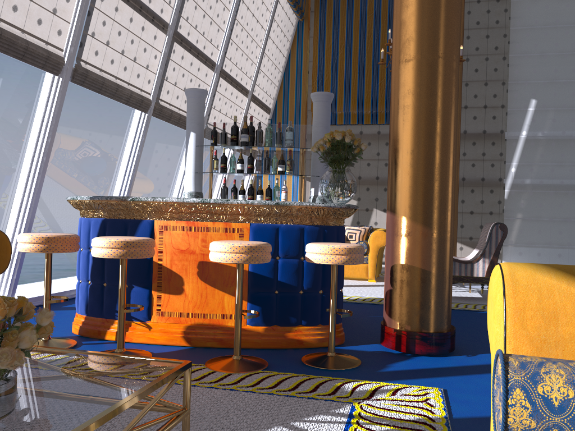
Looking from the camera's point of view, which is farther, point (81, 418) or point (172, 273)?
point (172, 273)

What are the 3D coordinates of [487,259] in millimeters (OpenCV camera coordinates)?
(2293, 471, 6047)

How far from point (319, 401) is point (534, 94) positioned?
844 centimetres

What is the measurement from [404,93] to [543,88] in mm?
6768

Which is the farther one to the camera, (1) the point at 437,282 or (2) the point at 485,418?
(1) the point at 437,282

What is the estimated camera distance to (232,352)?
11.4ft

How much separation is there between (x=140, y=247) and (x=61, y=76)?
2331 mm

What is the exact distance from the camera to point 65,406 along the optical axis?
2.56 metres

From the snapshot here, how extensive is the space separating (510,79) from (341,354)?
304 inches

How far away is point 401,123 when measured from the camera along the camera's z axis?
11.9 feet

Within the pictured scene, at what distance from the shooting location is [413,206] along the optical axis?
3.54 metres

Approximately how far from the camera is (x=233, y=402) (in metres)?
2.50

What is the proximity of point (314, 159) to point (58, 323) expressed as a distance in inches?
107

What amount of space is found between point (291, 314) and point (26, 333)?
7.61 ft

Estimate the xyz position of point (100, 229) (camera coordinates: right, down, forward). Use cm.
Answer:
(-148, 7, 372)

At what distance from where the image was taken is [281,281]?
11.8 feet

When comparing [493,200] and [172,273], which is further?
[493,200]

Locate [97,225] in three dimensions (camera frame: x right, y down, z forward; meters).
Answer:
(-1.51, 0.04, 3.73)

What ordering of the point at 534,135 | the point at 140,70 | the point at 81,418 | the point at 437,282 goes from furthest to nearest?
1. the point at 534,135
2. the point at 140,70
3. the point at 437,282
4. the point at 81,418

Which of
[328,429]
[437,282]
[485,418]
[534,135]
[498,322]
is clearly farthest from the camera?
[534,135]

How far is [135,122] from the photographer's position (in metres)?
8.78

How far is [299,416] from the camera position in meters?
2.34

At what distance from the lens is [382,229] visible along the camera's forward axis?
8.49 m
